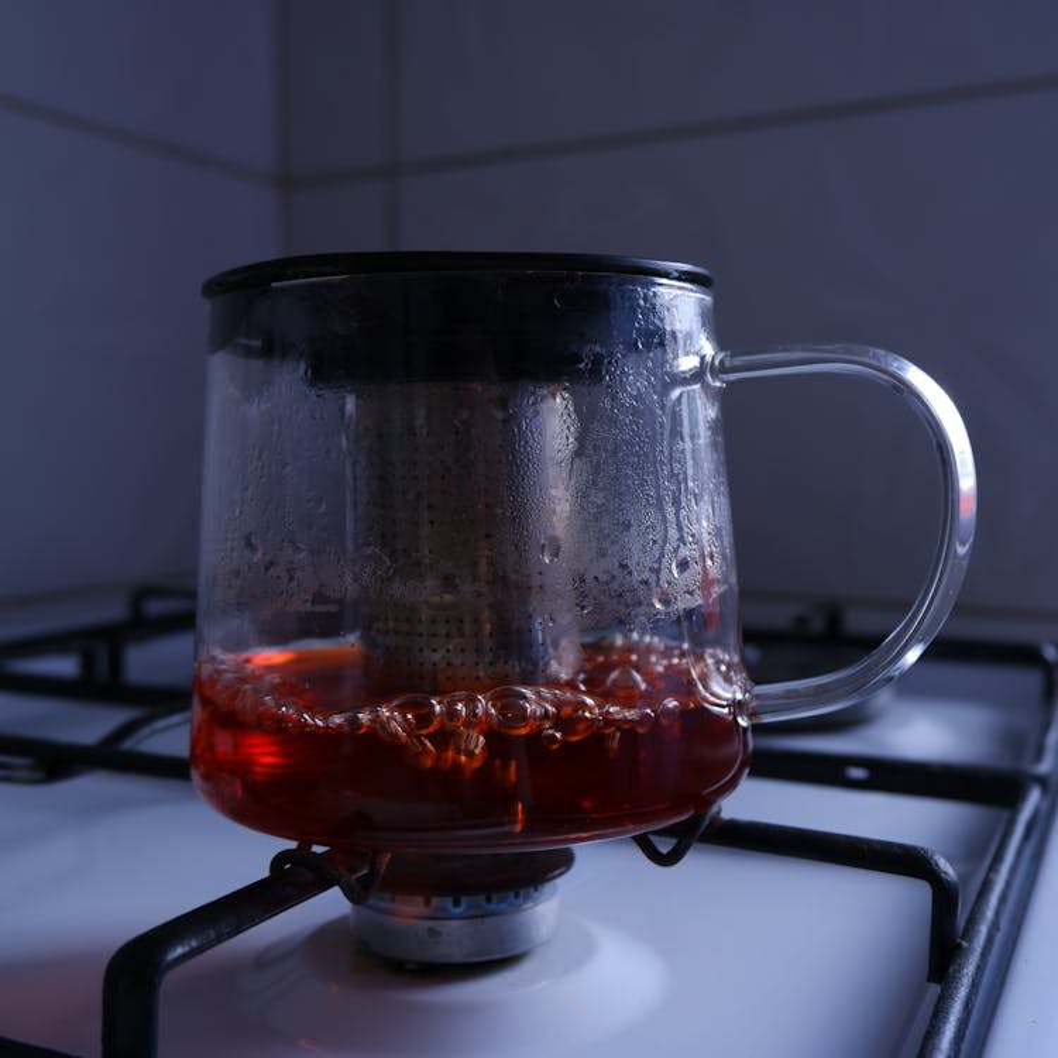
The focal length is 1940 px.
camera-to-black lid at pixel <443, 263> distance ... 40.5 cm.
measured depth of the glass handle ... 43.6 cm.
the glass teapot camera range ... 41.9 cm.
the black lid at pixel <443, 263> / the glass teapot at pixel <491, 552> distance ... 6.3 cm.
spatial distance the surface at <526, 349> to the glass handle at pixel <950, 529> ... 10.4 cm.
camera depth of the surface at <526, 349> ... 41.9 cm.
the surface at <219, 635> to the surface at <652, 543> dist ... 10.3 cm.
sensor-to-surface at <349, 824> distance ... 40.6 cm.
